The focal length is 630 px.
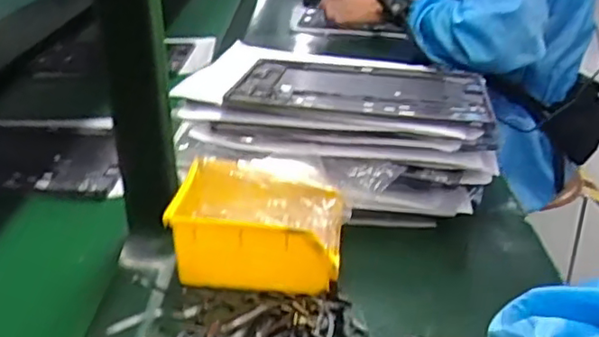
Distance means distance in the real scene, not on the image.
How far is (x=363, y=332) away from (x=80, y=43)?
79.9cm

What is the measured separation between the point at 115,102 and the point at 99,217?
0.166 m

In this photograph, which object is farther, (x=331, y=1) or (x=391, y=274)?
(x=331, y=1)

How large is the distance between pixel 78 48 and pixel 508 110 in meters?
0.778

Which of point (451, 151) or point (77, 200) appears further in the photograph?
point (77, 200)

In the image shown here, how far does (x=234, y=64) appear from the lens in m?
0.761

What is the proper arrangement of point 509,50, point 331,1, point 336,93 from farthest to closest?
point 331,1 > point 509,50 > point 336,93

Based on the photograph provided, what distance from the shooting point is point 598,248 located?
71.42 inches

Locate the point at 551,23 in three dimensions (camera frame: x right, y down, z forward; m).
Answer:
(0.421, -0.242, 1.046)

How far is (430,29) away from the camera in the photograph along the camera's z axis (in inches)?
41.58

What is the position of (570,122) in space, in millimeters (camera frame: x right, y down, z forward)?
(519, -87, 1199)

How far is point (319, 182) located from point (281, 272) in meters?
0.089

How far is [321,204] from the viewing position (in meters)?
0.536

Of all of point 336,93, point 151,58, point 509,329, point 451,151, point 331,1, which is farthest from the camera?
point 331,1

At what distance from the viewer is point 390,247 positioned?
2.012ft

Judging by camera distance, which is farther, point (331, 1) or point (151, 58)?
point (331, 1)

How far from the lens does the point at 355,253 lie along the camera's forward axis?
1.970 feet

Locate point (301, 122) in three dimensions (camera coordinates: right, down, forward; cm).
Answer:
(0.2, -4.3, 59.4)

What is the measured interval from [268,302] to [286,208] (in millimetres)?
84

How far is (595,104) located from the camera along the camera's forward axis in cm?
119.7

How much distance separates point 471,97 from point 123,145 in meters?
0.350

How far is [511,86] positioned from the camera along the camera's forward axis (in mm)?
1114

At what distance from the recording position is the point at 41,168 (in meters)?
0.726
